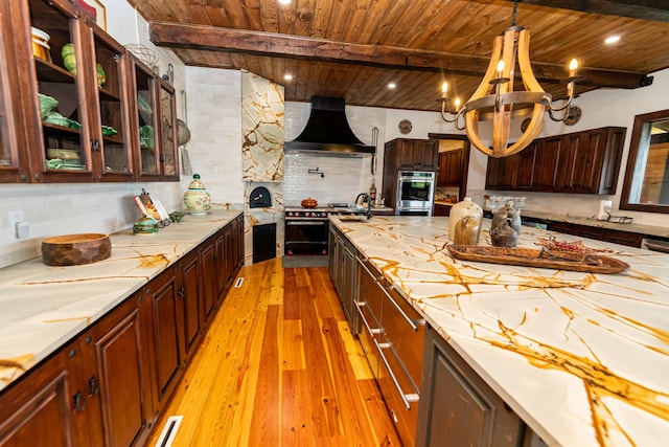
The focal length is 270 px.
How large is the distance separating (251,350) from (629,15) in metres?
3.98

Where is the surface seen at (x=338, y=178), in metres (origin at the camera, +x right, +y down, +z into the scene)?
(0.07, -0.87, 5.28)

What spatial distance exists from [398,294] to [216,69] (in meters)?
3.99

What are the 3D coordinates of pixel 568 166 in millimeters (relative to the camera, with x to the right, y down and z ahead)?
(3541, -856, 4137)

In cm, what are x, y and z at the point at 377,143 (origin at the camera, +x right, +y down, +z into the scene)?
(85, -155, 533)

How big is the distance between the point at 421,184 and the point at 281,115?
8.90ft

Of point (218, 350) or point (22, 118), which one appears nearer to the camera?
point (22, 118)

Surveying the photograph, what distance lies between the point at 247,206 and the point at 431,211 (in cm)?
329

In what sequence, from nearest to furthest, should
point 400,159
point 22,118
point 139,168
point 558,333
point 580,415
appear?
point 580,415, point 558,333, point 22,118, point 139,168, point 400,159

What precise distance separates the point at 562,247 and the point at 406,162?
3.46 m

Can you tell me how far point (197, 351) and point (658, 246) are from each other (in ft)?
15.3

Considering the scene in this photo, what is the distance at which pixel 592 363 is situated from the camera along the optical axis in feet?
2.16

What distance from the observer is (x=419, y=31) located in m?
2.75

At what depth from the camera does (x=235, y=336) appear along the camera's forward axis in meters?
2.34

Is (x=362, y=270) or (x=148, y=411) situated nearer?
(x=148, y=411)

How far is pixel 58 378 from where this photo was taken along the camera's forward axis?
29.7 inches

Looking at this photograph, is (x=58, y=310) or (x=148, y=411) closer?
(x=58, y=310)

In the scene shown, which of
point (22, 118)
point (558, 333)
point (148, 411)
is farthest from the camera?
point (148, 411)

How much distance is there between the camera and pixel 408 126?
17.6 feet

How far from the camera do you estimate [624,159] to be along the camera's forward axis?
3.69 m

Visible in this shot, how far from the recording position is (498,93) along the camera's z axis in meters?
1.51

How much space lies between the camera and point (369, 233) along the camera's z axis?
7.62 feet

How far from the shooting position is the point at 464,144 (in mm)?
5559
